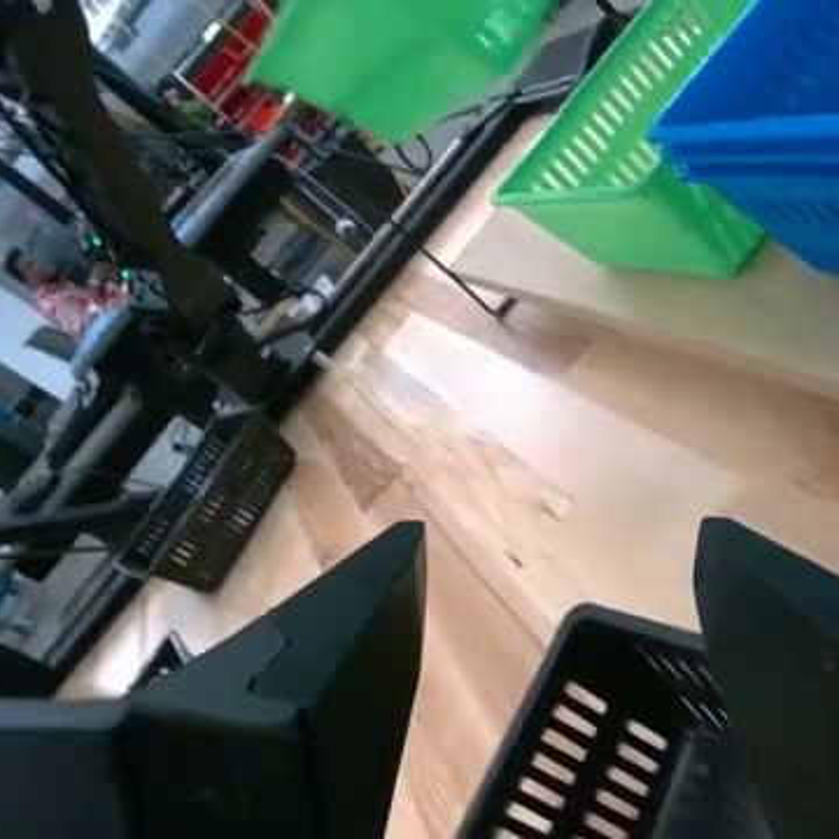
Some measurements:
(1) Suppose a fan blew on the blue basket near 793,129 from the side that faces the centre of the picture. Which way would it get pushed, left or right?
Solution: right
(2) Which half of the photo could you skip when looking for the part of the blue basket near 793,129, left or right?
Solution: left
